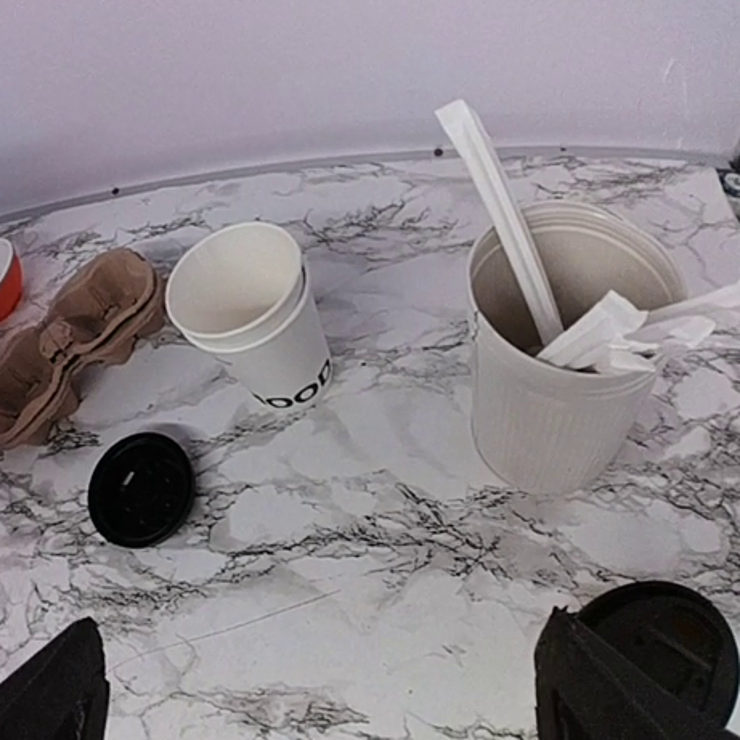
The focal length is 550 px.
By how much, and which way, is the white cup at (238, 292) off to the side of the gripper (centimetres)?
From here, 5.0 centimetres left.
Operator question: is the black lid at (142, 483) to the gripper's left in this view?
yes
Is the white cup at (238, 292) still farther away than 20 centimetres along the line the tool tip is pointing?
yes
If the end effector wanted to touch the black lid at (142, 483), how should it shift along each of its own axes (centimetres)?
Go 13.5 centimetres left, 16.9 centimetres down and 27.3 centimetres forward.
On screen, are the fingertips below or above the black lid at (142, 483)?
In the picture, the fingertips are below the black lid at (142, 483).
